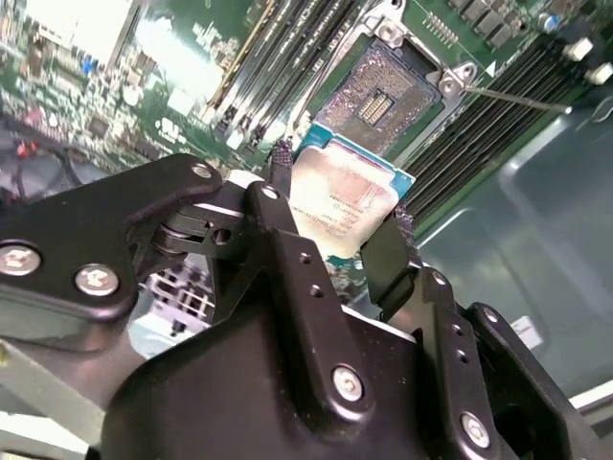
Which is closest to the camera between the cpu at pixel column 351, row 212 and pixel column 347, row 104?
Answer:
The cpu at pixel column 351, row 212
Which is closer: pixel column 240, row 383, pixel column 101, row 71?
Answer:
Pixel column 240, row 383
Determine whether pixel column 250, row 228 or pixel column 423, row 122 is closer to the camera.
Answer:
Pixel column 250, row 228
